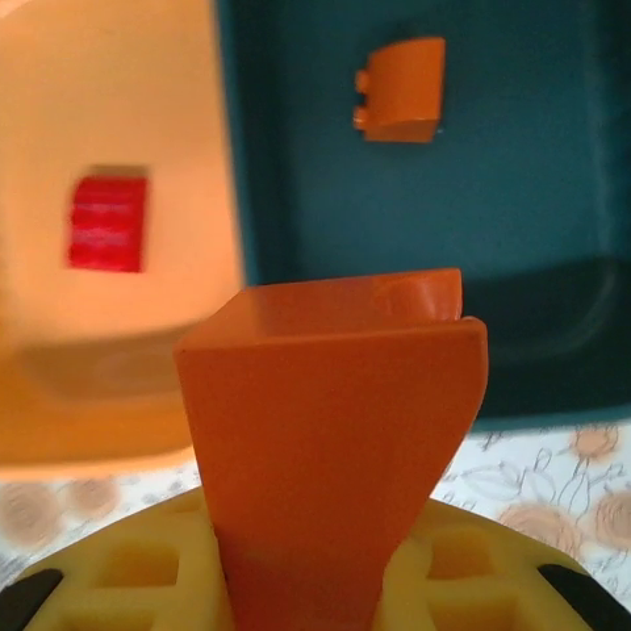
Which has the lower depth value, the red lego at column 108, row 204 or the orange lego at column 400, row 82? Use a full sentence.
Weighing the red lego at column 108, row 204 against the orange lego at column 400, row 82 for camera distance, the nearer is the orange lego.
